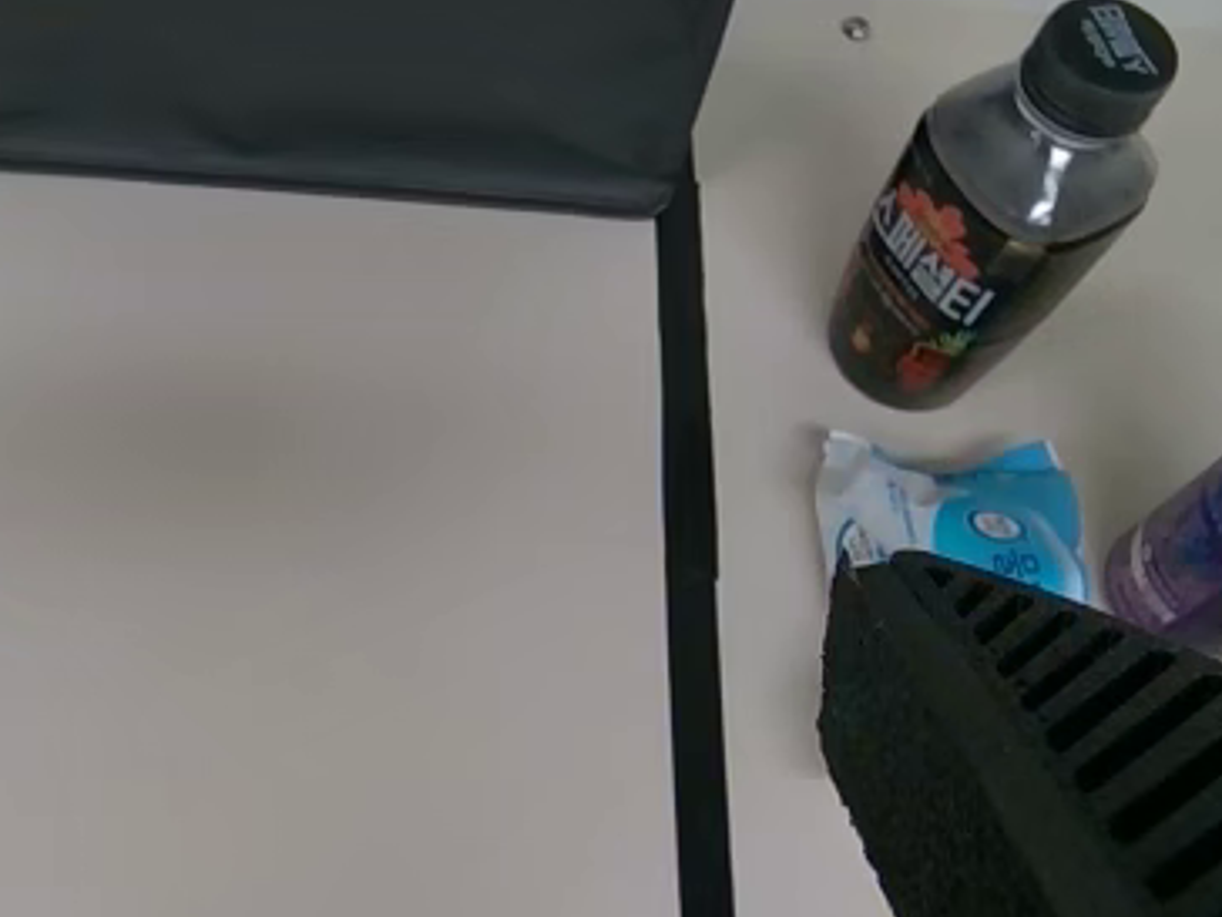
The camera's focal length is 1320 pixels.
If I flick the packet at column 965, row 512 sideways toward whichever left-or-right border of the image is farthest, does it go left or right?
=> left
If the centre marker had to be moved to sit on the bottle at column 985, row 246, should the marker go left or right?
=> right
Reading the image line by line, starting at the top like a page of text, which of the bottle at column 985, row 246 or the packet at column 965, row 512 comes earlier?
=> the bottle
